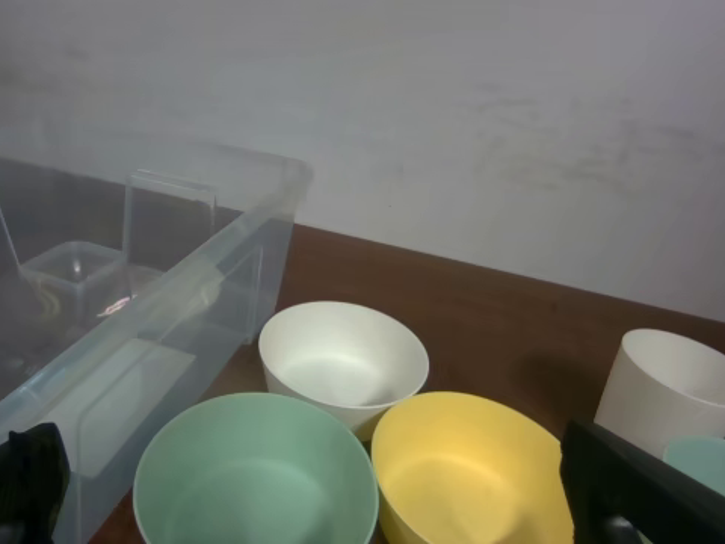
Query: left or right of the gripper, the green bowl at (254, 473)?
Result: Left
Query: After going 0.21 metres forward, am I still short of the white bowl at (345, 357)?
Result: Yep
Query: fingertips to the container at (62, 310) under 0.9 metres?
Result: Yep
Query: which direction should the robot hand go, and how much, to face the yellow bowl at (465, 455) straight on
A rough figure will do.
Result: 0.11 metres to the right; 0.17 metres down
Query: In the gripper's own coordinates, how far up or down is the green bowl at (254, 473) from its approach axis? A rough figure will do.
Result: 0.16 metres down
Query: Where does the white bowl at (345, 357) sit, left or right, with respect to the gripper?
Result: Right
